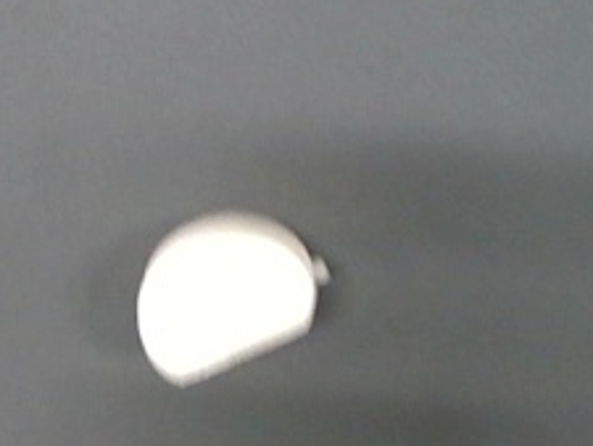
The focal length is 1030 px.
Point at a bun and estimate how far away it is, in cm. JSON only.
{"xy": [225, 299], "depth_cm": 35.6}
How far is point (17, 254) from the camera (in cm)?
37.6
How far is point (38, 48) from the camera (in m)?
0.35
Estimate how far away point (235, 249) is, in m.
0.36
